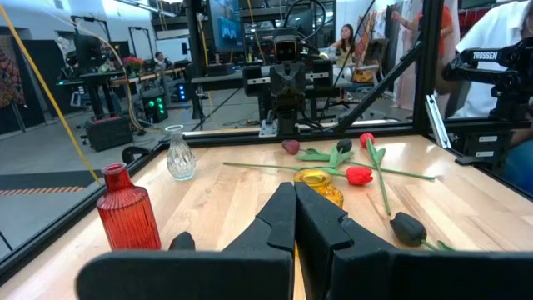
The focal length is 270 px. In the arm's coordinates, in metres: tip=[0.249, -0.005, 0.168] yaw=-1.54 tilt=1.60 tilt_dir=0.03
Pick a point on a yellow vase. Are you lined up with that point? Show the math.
Yellow vase: pixel (315, 177)
Spot straight below the gripper: below the image
Error right in the image: about 0.037 m
Error up in the image: about 0.196 m
Image right, in the arm's axes = (cos(yaw), sin(yaw)) = (cos(-1.54), sin(-1.54)) = (0.031, -1.000)
Image up, in the arm's axes = (-sin(yaw), cos(yaw)) = (1.000, 0.031)
Move = error right * image right + error up * image up = 0.037 * (0.031, -1.000) + 0.196 * (1.000, 0.031) = (0.197, -0.031) m
New position = tip + move = (0.249, -0.005) + (0.197, -0.031) = (0.446, -0.036) m
Distance to move = sqrt(0.197^2 + (-0.031)^2) = 0.199 m
Lined up (within 0.02 m)? 0.199 >= 0.02, so no
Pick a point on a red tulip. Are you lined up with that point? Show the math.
Red tulip: pixel (358, 173)
Spot straight below the gripper: below the image
Error right in the image: about 0.139 m
Error up in the image: about 0.356 m
Image right, in the arm's axes = (cos(yaw), sin(yaw)) = (cos(-1.54), sin(-1.54)) = (0.031, -1.000)
Image up, in the arm's axes = (-sin(yaw), cos(yaw)) = (1.000, 0.031)
Move = error right * image right + error up * image up = 0.139 * (0.031, -1.000) + 0.356 * (1.000, 0.031) = (0.360, -0.128) m
New position = tip + move = (0.249, -0.005) + (0.360, -0.128) = (0.609, -0.133) m
Distance to move = sqrt(0.360^2 + (-0.128)^2) = 0.382 m
Lined up (within 0.02 m)? 0.382 >= 0.02, so no
